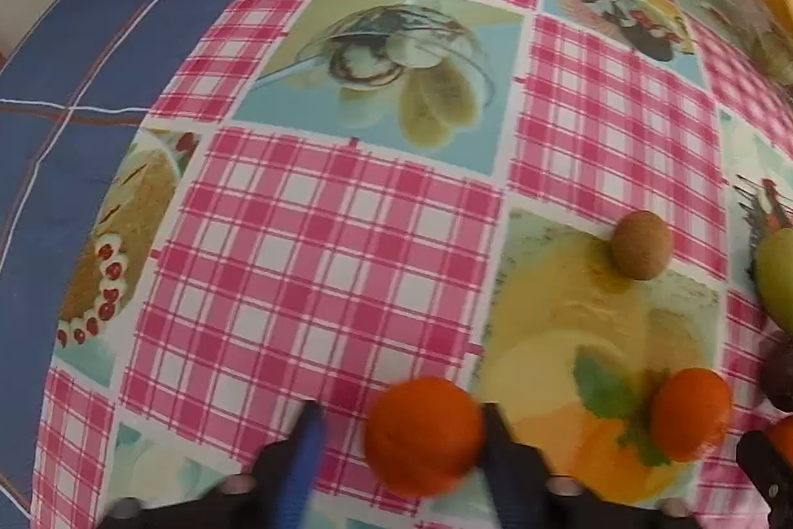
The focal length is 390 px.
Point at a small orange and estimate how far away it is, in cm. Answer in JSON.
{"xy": [422, 426], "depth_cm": 10.1}
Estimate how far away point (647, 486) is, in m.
0.122
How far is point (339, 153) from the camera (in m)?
0.143
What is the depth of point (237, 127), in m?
0.145
